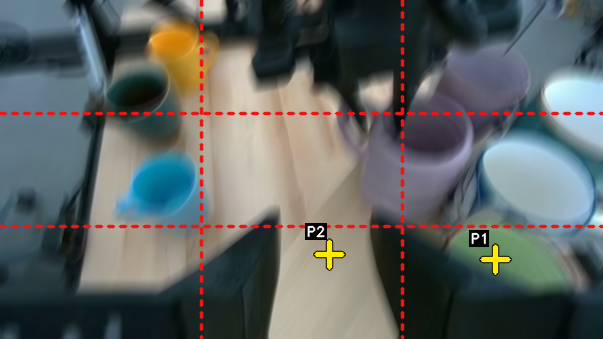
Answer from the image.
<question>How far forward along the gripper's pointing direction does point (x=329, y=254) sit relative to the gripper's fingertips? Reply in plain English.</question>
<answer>Along the tool axis, point (x=329, y=254) sits beyond the tool tip by 17.0 cm.</answer>
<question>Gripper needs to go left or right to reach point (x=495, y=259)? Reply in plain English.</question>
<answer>With respect to the fingers, point (x=495, y=259) is located on the right.</answer>
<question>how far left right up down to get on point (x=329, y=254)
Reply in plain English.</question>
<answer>The alignment correction needed for point (x=329, y=254) in the gripper's own frame is 2.1 cm to the right and 13.6 cm down.</answer>
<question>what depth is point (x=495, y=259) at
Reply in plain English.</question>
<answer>From the viewpoint of this photo, point (x=495, y=259) is 24.5 cm away.</answer>
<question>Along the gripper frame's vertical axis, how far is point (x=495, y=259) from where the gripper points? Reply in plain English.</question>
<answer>Relative to where the jaws point in the wrist view, point (x=495, y=259) is 9.7 cm down.</answer>
